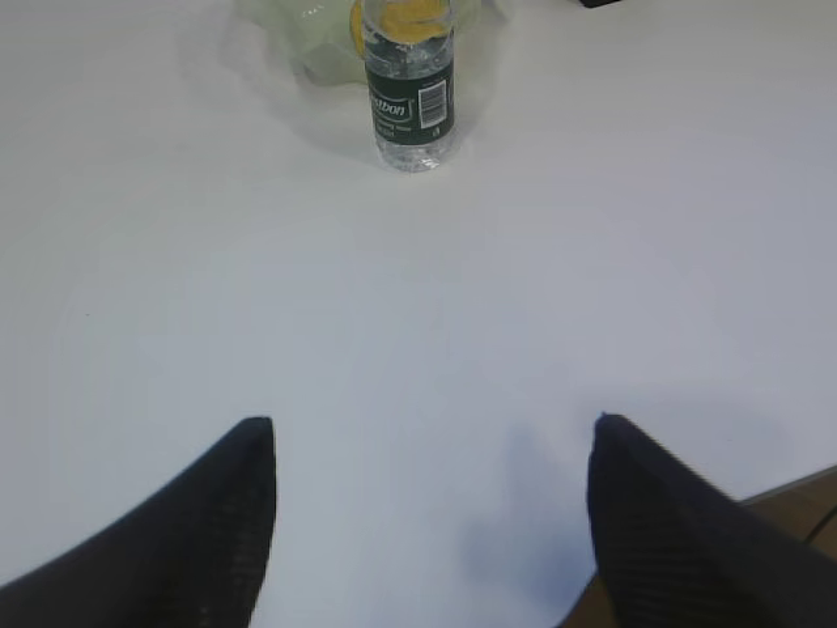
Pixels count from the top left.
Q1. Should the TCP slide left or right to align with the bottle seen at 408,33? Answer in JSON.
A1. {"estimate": "left"}

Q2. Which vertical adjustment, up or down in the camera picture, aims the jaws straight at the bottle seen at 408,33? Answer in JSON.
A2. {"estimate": "up"}

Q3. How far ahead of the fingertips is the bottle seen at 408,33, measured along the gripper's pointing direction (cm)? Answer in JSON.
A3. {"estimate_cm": 31.9}

